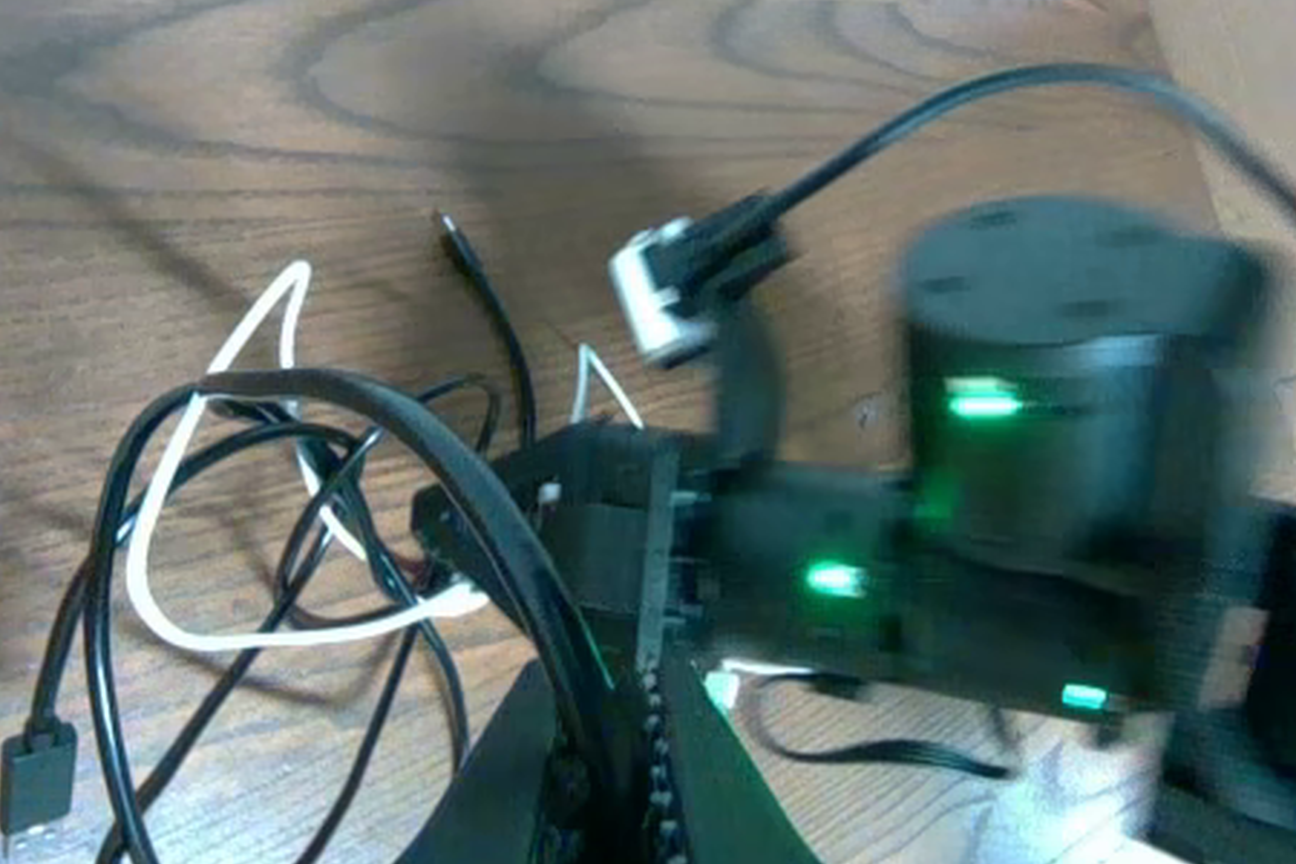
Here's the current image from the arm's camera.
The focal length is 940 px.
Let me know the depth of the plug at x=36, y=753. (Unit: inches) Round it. 11 in.
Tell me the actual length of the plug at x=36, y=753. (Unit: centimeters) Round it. 3 cm.
